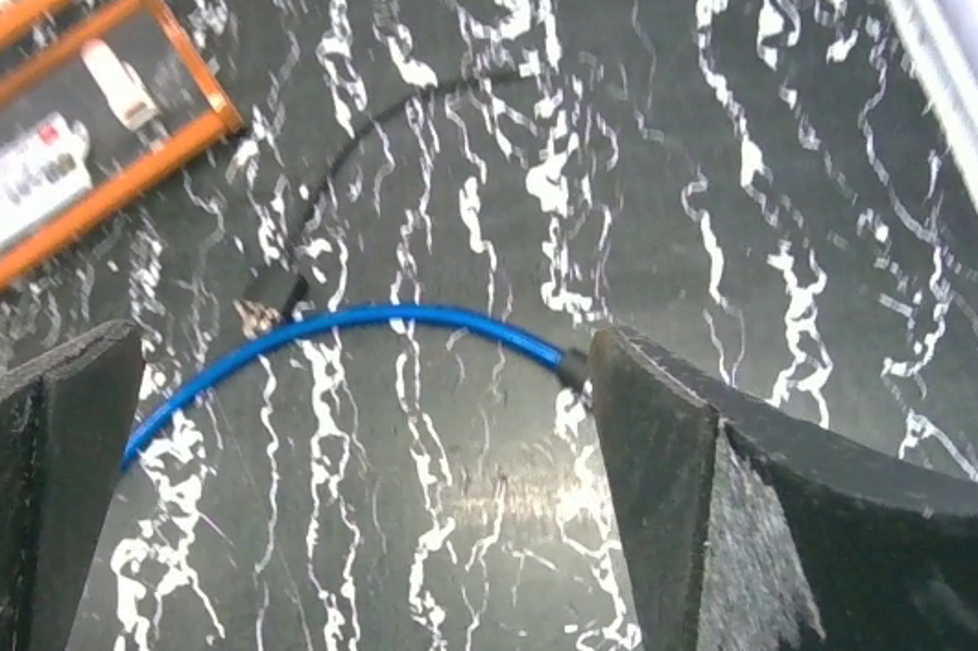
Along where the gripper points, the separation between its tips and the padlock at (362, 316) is 0.217 meters.
